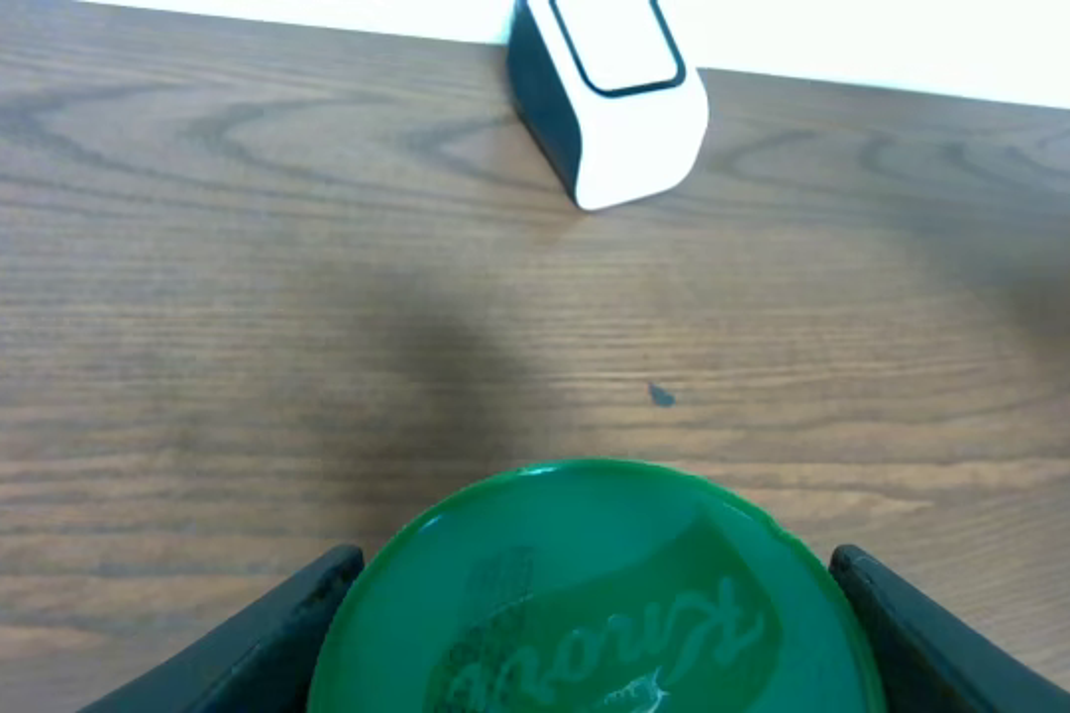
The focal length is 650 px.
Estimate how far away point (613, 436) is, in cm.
31.1
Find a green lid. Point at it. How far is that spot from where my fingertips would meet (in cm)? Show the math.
Where the fingertips would meet: pixel (579, 585), depth ≈ 9.5 cm
Green lid: pixel (591, 591), depth ≈ 8.1 cm
Forward = object depth - fingertip depth = 8.1 - 9.5 = -1.4 cm
Right of the fingertips ≈ 0.2 cm
Down from the fingertips ≈ -0.4 cm
Distance = √(forward² + right² + down²) = √((-1.4)² + 0.2² + (-0.4)²) = 1.5 cm
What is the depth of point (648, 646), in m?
0.076
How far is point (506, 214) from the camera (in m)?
0.366
